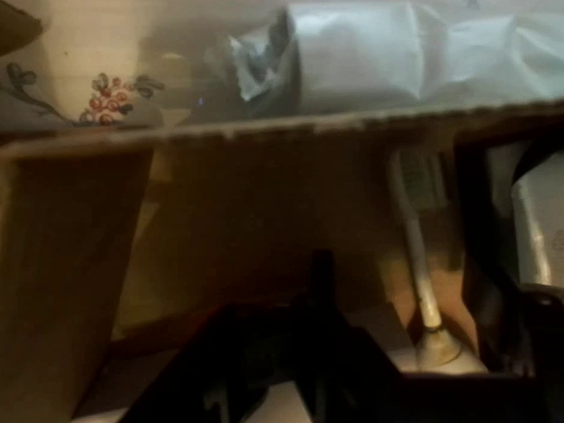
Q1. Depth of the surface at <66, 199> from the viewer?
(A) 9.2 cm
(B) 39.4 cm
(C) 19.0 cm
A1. A

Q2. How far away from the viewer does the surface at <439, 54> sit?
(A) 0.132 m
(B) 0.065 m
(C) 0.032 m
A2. A

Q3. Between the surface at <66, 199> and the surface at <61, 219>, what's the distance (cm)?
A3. 0.4 cm

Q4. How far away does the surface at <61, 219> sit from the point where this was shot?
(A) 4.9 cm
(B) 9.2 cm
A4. B

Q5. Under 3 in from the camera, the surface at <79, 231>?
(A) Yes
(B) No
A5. B

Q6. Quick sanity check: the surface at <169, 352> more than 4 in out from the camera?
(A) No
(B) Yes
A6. B

